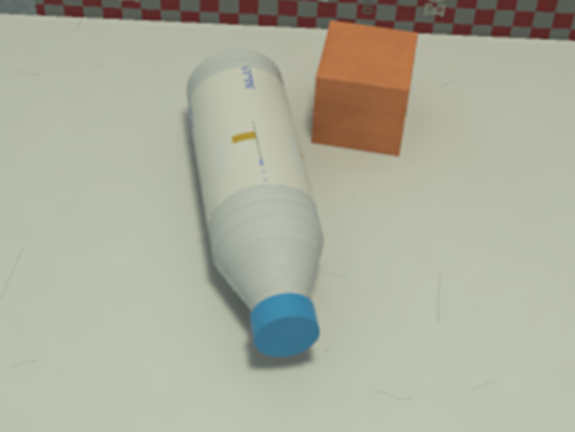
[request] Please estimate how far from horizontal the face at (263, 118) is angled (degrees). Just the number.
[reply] 15
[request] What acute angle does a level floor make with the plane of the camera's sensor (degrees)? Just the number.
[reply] 42
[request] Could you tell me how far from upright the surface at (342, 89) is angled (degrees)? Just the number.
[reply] 0
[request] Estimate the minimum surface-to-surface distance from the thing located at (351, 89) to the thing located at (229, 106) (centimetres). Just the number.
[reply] 1.3
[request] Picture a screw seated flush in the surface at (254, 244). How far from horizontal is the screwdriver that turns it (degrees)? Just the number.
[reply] 56
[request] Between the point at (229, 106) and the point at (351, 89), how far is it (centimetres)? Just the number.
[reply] 7.0
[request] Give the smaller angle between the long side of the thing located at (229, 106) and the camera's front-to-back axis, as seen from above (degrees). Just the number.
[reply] 12
